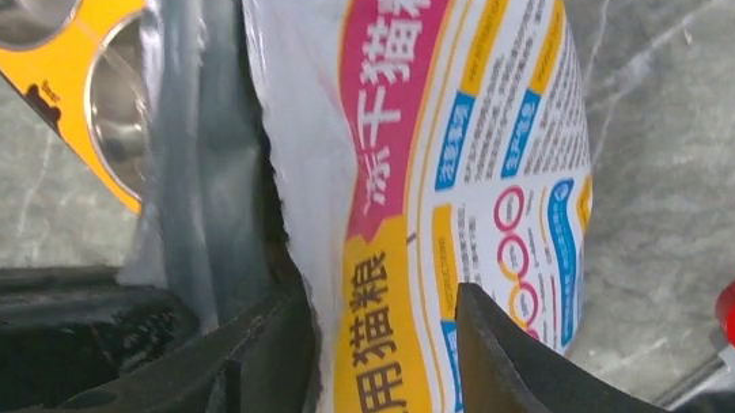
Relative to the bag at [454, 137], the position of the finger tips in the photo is lower.
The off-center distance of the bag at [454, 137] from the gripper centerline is 22 mm to the right.
